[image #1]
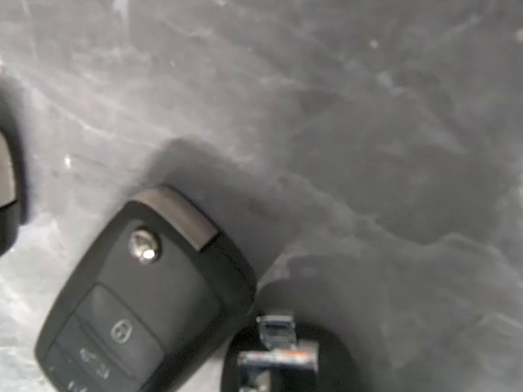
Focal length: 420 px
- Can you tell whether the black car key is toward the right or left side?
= left
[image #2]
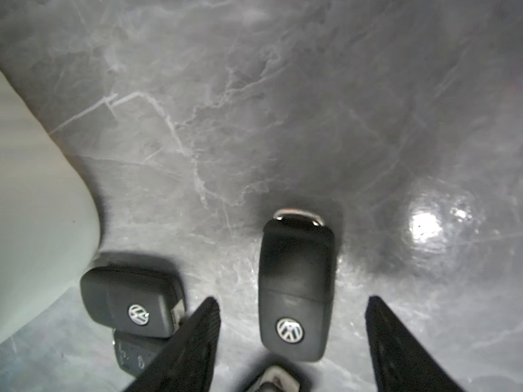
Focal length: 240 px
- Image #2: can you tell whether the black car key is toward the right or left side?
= left
